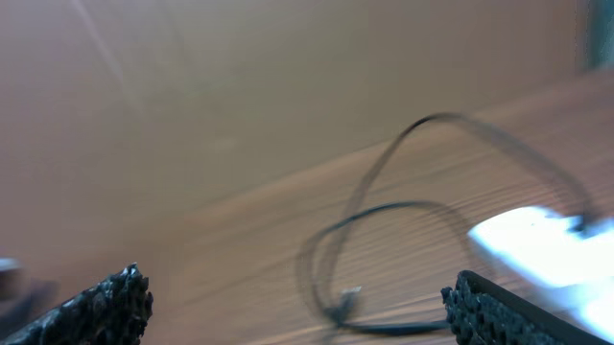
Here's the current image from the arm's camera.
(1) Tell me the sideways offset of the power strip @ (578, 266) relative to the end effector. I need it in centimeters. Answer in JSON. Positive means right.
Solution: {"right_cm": 18}
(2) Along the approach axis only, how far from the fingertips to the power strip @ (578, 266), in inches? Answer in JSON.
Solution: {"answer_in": 4}
